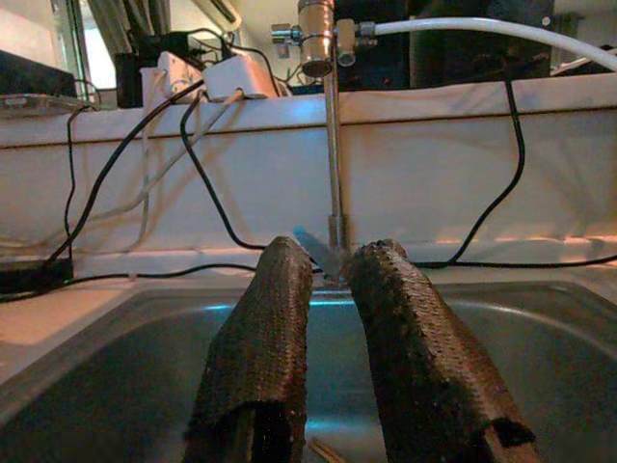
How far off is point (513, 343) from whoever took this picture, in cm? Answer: Approx. 38.5 cm
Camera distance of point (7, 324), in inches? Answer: Approx. 16.9 in
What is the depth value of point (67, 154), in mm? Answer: Approx. 523 mm
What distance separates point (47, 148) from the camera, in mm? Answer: Approx. 526 mm
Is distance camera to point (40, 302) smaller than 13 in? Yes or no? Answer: No
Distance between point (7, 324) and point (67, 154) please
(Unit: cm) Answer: Approx. 22.8 cm
